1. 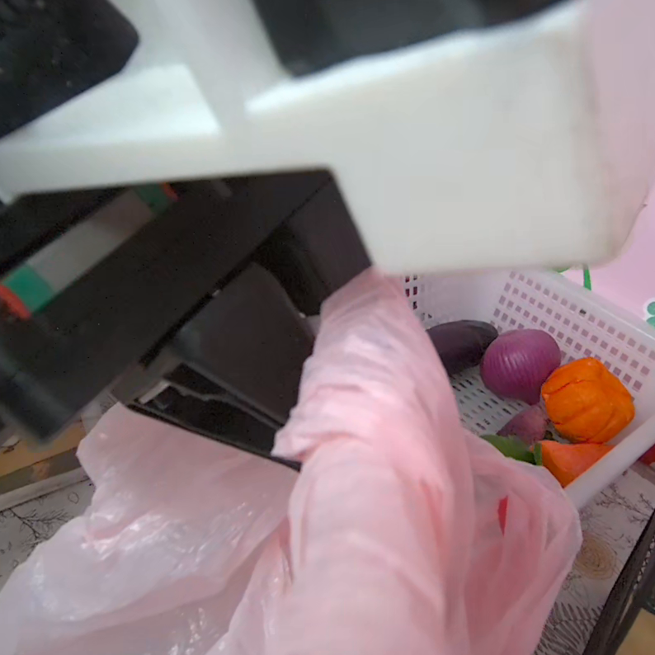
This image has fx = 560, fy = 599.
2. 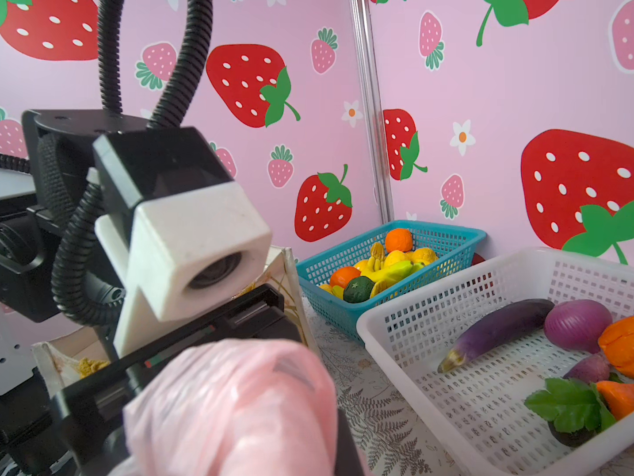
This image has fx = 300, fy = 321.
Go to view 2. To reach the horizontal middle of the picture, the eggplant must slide left.
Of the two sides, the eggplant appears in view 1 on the right.
